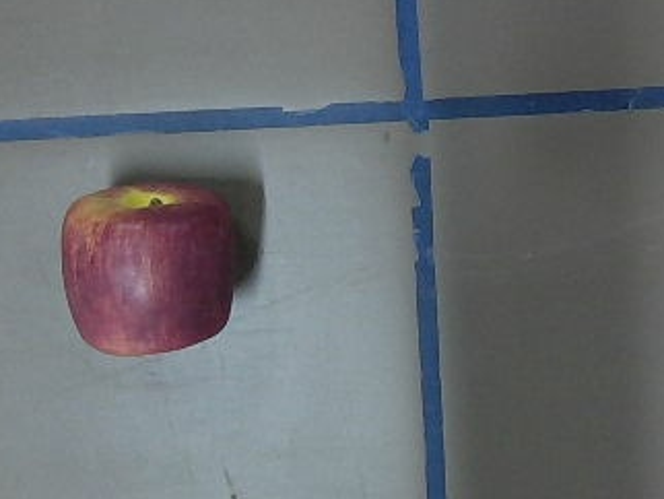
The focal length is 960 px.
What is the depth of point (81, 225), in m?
0.402
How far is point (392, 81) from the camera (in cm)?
45.1
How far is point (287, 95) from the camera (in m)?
0.452
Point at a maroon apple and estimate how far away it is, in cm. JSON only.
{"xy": [149, 246], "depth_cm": 39.6}
